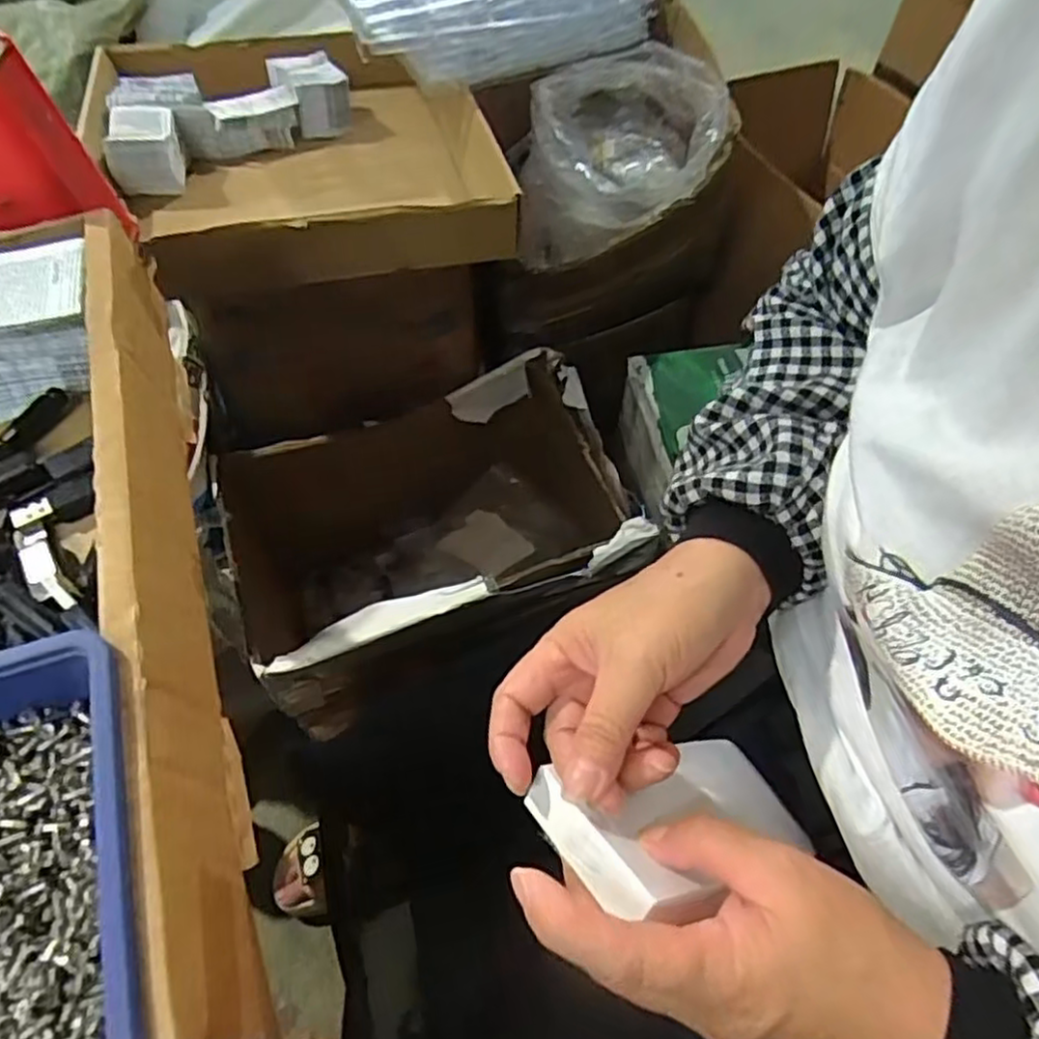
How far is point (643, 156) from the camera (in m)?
0.70
